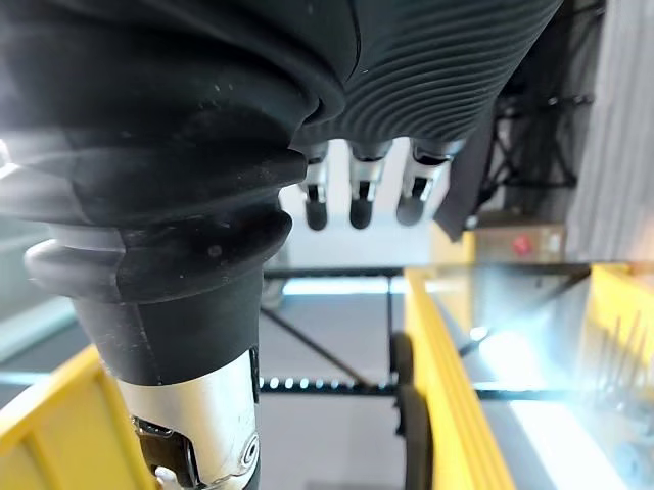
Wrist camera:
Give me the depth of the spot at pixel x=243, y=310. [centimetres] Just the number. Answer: 7
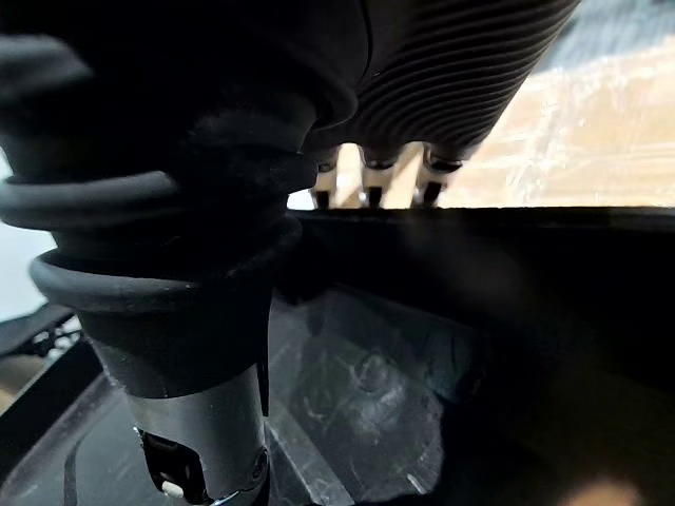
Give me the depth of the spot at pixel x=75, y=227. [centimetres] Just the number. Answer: 5
